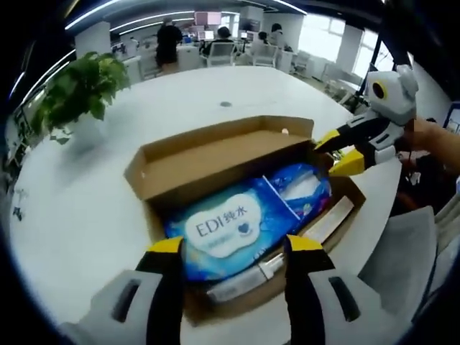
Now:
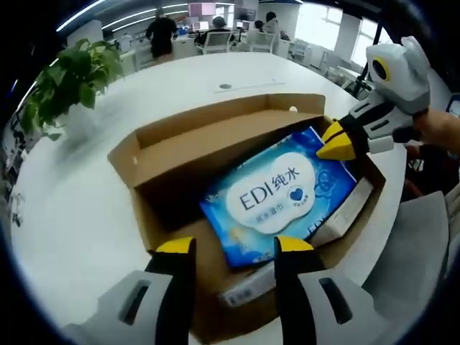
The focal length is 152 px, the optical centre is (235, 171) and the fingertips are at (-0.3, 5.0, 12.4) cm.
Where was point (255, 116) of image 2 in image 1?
[250, 138]
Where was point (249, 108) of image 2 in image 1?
[246, 128]
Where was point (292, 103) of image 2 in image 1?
[284, 125]
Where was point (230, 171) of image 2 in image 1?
[222, 191]
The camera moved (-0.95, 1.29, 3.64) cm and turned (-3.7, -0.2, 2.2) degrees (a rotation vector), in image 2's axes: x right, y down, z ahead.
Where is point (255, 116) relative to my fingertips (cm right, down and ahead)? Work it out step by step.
In image 1: (250, 138)
Lens distortion: too large to triangulate
Depth by eye ≈ 27.4 cm
Right of the camera ≈ 3.7 cm
Down from the camera ≈ -10.3 cm
From the fingertips = (right, down, depth) - fingertips = (3.7, -10.3, 27.4) - (-0.3, 5.0, 12.4) = (4.0, -15.3, 15.0) cm
Between the fingers? no
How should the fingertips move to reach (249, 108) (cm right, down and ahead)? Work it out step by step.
In image 1: (246, 128)
Lens distortion: too large to triangulate
Depth by eye ≈ 31.3 cm
Right of the camera ≈ 3.1 cm
Down from the camera ≈ -13.8 cm
From the fingertips = (right, down, depth) - fingertips = (3.1, -13.8, 31.3) - (-0.3, 5.0, 12.4) = (3.4, -18.8, 18.9) cm
Between the fingers? no
